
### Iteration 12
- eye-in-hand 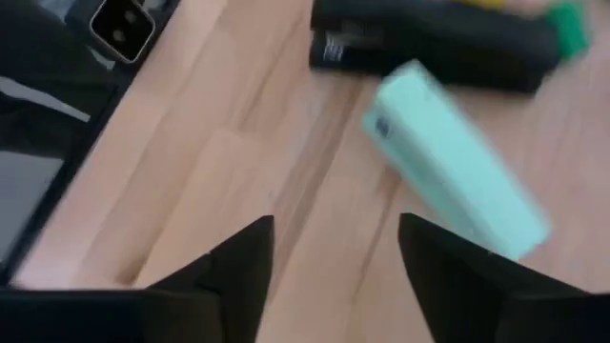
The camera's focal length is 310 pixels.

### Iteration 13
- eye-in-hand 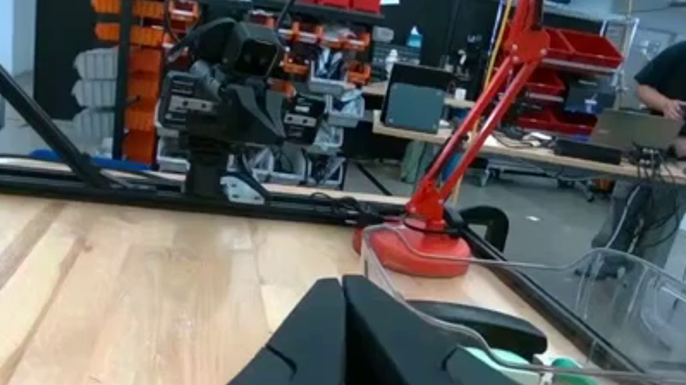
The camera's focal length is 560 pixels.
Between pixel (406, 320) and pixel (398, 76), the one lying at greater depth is pixel (398, 76).
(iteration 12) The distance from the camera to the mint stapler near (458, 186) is 15.3 centimeters.
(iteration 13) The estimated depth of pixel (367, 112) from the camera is 268.5 centimeters.
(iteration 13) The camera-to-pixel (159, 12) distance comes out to 246.3 centimeters.
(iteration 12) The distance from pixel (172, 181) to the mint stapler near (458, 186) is 19.0 centimeters.
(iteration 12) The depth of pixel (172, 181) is 22.7 centimeters.
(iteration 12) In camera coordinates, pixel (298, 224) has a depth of 20.4 centimeters.
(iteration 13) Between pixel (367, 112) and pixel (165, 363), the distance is 235.0 centimeters.
